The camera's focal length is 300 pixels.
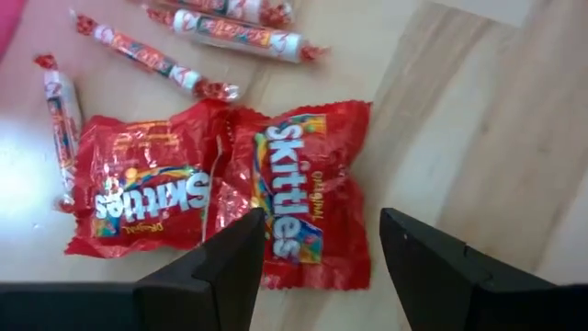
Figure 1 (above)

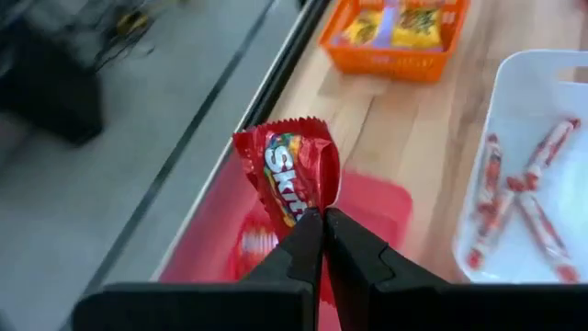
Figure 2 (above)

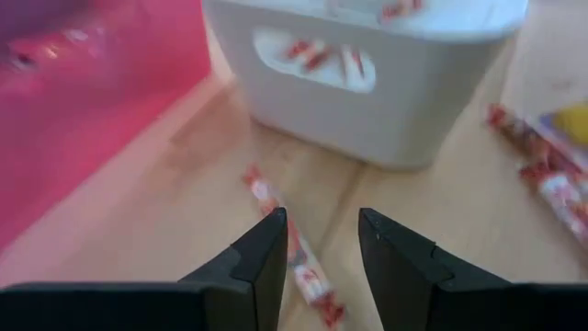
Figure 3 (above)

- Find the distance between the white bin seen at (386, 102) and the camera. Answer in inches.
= 4.8
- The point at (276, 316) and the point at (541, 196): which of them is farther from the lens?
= point at (541, 196)
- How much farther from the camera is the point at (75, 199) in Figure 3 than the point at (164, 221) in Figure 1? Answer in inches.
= 1.5
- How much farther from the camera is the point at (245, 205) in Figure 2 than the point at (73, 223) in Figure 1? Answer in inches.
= 7.7
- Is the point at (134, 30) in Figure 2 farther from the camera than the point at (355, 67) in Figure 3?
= yes
